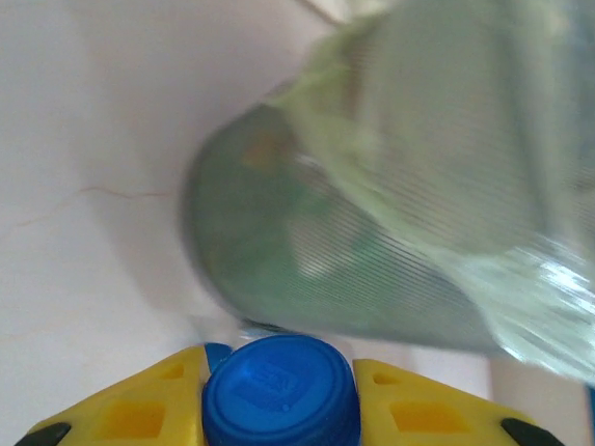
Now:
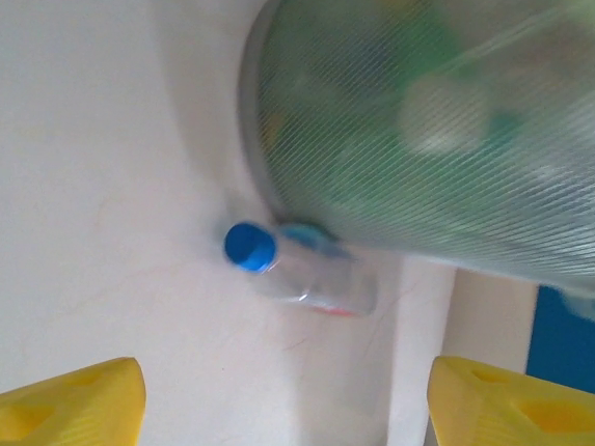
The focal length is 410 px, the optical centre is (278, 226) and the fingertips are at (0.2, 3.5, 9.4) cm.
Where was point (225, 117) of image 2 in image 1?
[176, 261]
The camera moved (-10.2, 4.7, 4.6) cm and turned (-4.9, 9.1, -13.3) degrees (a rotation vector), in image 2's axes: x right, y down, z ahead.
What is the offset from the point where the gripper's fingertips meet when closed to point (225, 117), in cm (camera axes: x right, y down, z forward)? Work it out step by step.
Match in image 1: (176, 261)
Lens distortion: small
Corrected for the turn = (176, 261) rotated by (4.9, -9.1, 13.3) degrees = (103, 194)
Disparity in x = 103 - 225 = -122 px
Pixels from centre = 103 - 278 = -175 px
Depth = (focal length × move right - pixels from centre × move ahead) / disparity = (410 × (-10.2) - (-175) × 4.6) / (-122) = (-4182 - (-805)) / (-122) = -3377 / (-122) = 27.7 cm
Right of the camera = (x - centre x) × depth / focal length = (225 - 278) × 27.7 / 410 = -3.6 cm
Down from the camera = (y - centre y) × depth / focal length = (117 - 226) × 27.7 / 410 = -7.4 cm
Offset = (right, down, depth) - fingertips = (-3.6, -7.4, 27.7) - (0.2, 3.5, 9.4) = (-3.8, -10.9, 18.3) cm
Between the fingers? no
